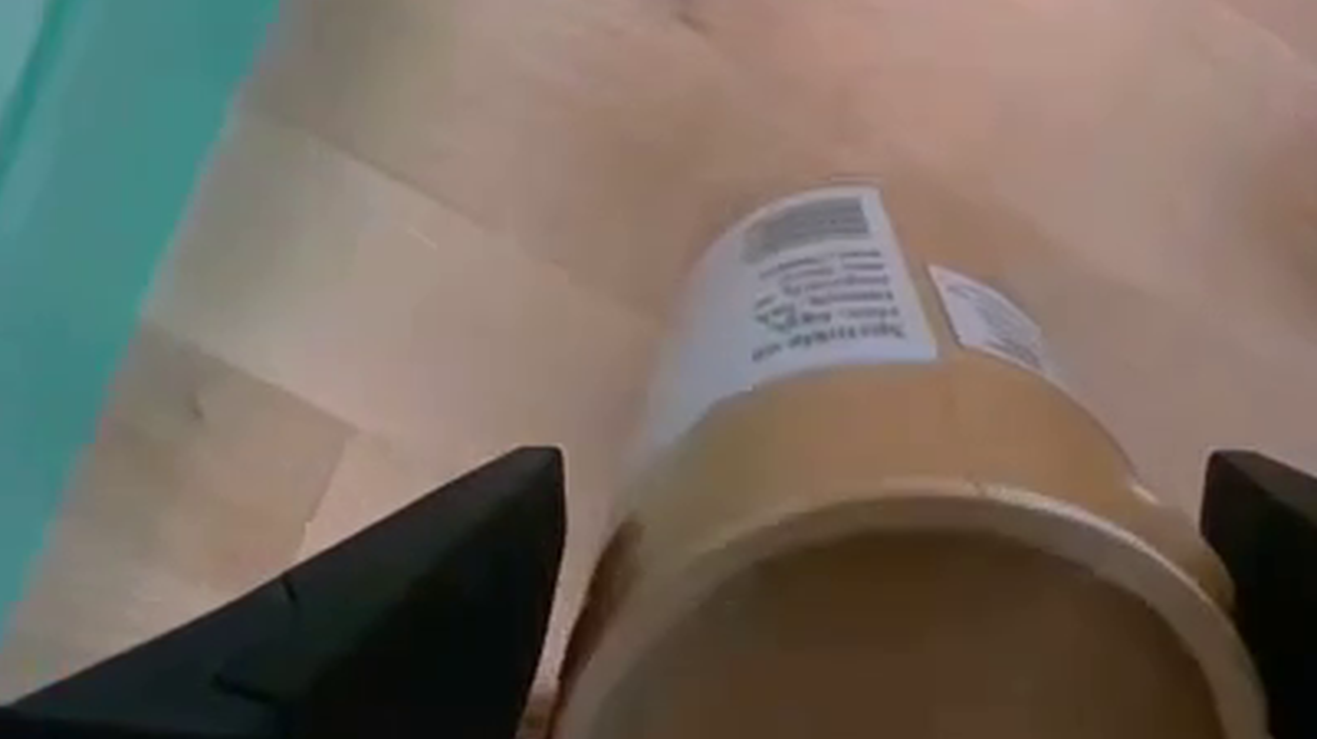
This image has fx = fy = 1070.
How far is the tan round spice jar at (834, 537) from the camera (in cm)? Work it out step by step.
Real span ≈ 4.7 cm
Edge pixels: (615, 537), (1193, 537)
Apparent span = 1193 − 615 = 578 px
Distance = focal length × real span ÷ apparent span = 1070 × 4.7 ÷ 578 = 8.7 cm
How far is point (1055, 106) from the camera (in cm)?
17.5
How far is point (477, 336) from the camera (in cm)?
18.9
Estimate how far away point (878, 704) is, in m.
0.088
